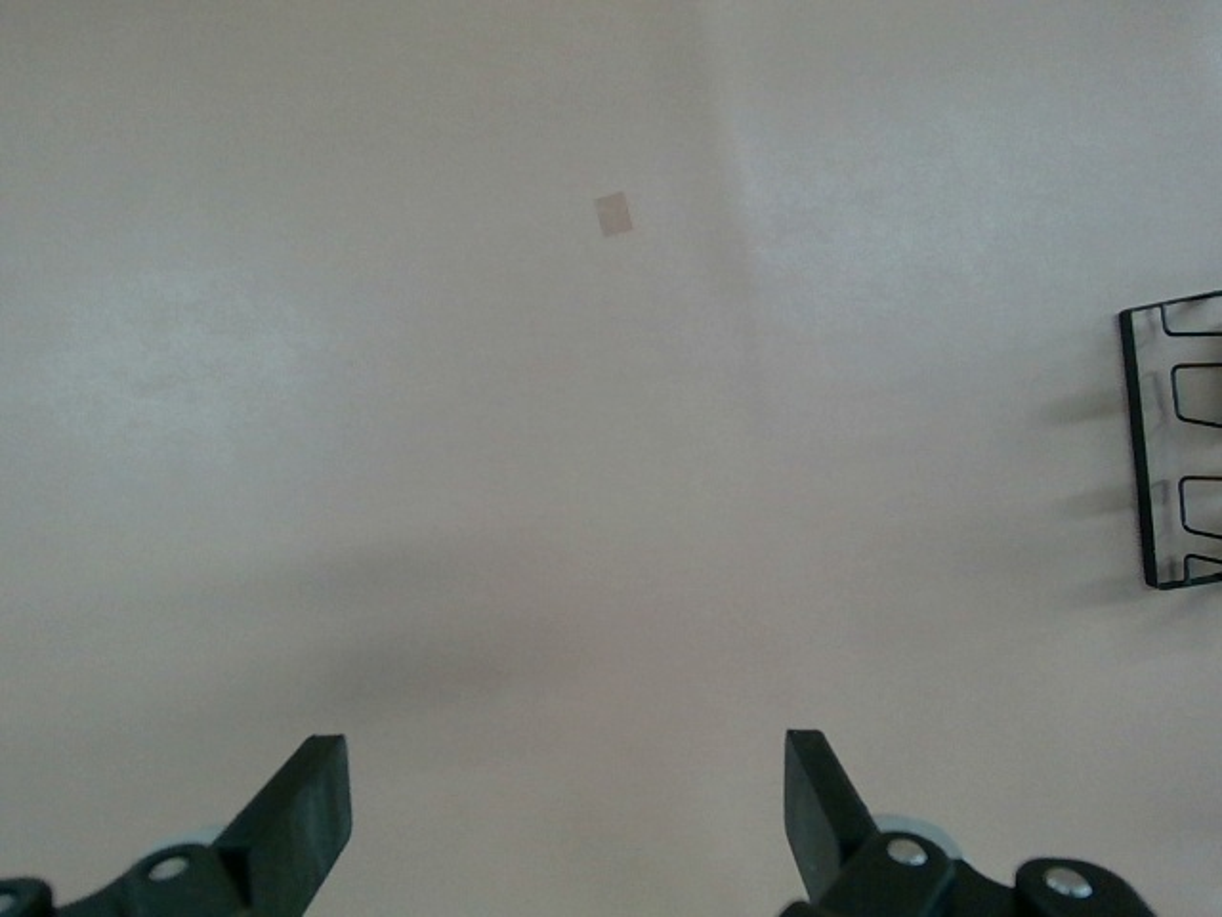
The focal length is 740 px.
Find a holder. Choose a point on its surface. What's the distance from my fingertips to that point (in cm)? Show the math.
Where the fingertips would meet: at (570, 746), depth ≈ 16.4 cm
Holder: at (1165, 461), depth ≈ 58.2 cm
Ahead = object depth - fingertip depth = 58.2 - 16.4 = 41.8 cm
Right of the fingertips ≈ 44.6 cm
Down from the fingertips ≈ -6.7 cm
Total distance = √(ahead² + right² + down²) = √(41.8² + 44.6² + (-6.7)²) = 61.5 cm
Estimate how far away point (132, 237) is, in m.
0.568
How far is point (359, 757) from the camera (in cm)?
61.7
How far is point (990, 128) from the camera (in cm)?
55.4
